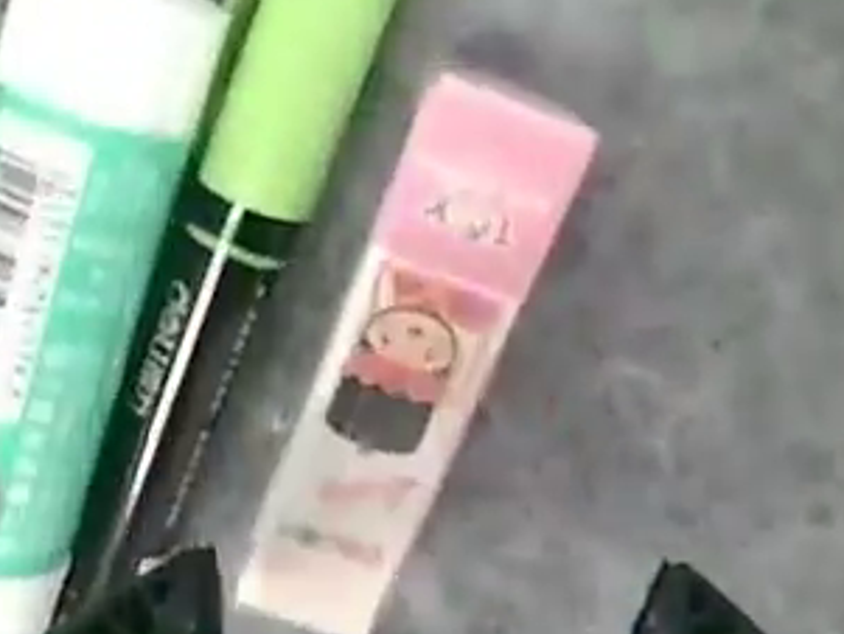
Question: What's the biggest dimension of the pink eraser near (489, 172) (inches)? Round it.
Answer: 2

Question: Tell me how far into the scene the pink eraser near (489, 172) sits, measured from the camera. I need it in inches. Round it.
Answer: 5

